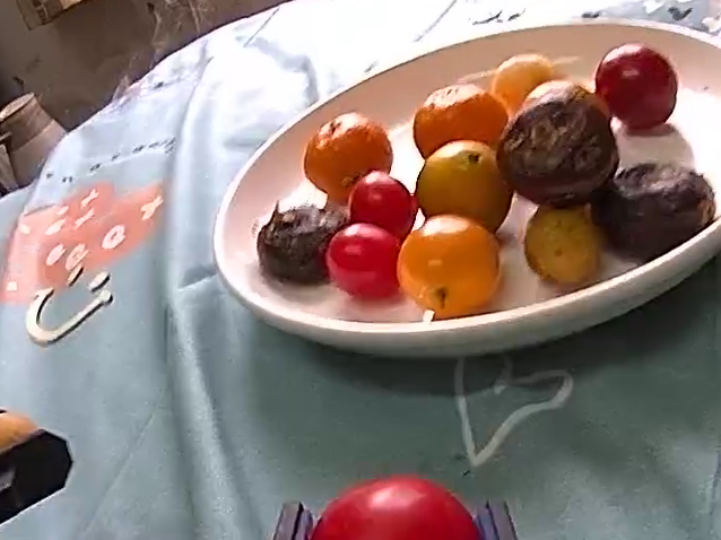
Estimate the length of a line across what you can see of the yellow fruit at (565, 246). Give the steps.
True span ≈ 2.7 cm
Edge pixels: (523, 246), (601, 246)
Apparent span = 601 - 523 = 78 px
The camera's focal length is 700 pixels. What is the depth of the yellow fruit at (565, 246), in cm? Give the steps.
Depth = focal length × true span / apparent span = 700 × 2.7 / 78 = 24.2 cm
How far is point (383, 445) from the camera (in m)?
0.228
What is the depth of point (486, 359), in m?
0.237
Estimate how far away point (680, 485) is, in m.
0.175
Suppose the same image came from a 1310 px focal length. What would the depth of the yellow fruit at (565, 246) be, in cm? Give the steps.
Depth = focal length × true span / apparent span = 1310 × 2.7 / 78 = 45.3 cm
